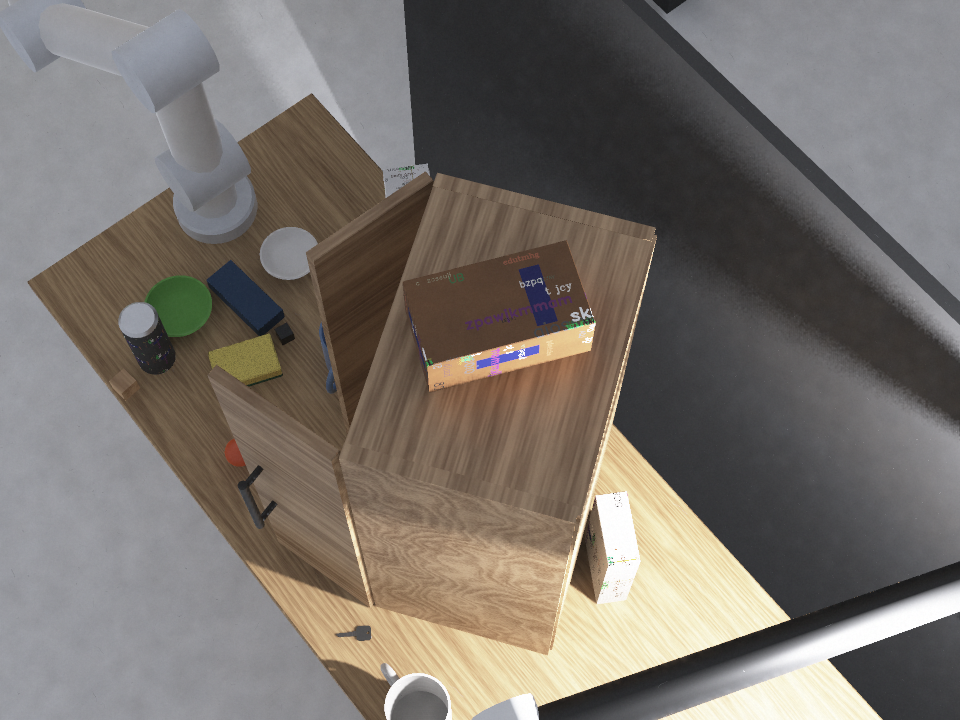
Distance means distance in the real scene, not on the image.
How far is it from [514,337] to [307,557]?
0.660 meters

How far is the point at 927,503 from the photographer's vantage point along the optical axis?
6.098ft

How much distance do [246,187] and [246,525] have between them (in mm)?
504

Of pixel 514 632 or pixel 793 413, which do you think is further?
pixel 793 413

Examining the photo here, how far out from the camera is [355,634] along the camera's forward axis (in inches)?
75.99

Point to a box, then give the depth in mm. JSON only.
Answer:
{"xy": [612, 547], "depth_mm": 1786}

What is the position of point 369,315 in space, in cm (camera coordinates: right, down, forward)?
(-12.7, -5.1, 169.8)

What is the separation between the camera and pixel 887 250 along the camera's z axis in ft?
5.193

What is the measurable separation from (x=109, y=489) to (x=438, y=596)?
126.7cm

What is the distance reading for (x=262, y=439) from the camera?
60.24 inches

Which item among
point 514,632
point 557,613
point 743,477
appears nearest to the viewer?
point 557,613

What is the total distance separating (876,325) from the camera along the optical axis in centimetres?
169.1

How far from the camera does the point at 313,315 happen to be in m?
2.116

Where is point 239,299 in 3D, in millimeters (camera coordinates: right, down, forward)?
(-341, -86, 2097)

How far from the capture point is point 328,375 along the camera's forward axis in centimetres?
199.9

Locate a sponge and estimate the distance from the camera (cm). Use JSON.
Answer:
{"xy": [249, 360], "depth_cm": 206.0}

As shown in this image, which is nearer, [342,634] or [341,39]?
[342,634]

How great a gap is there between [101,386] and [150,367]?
0.961 metres

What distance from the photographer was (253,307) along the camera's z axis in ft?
6.863
